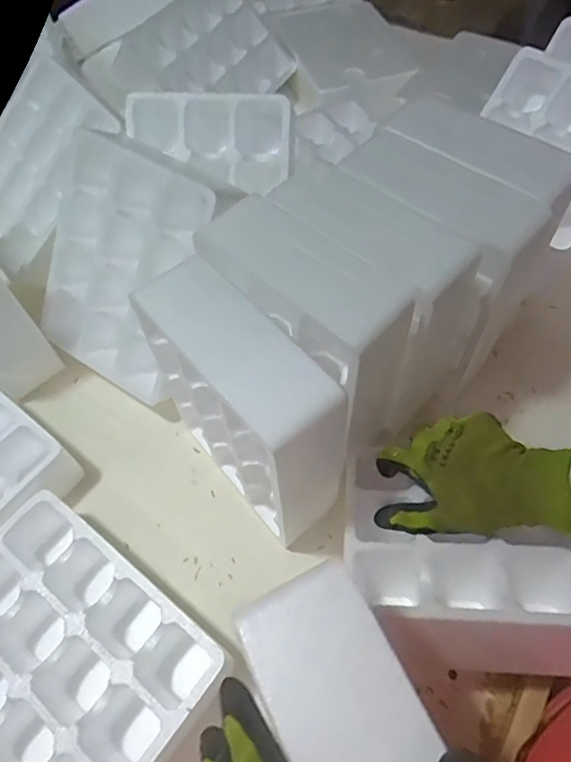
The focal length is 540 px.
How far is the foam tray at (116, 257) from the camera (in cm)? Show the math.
Edges: (149, 159), (93, 371)
Real size ~ 23.4 cm
Size in the image = sqrt((149 - 93)**2 + (371 - 159)**2) = 219 px
Depth = focal length * real size / size in the image = 540 * 23.4 / 219 = 57.7 cm
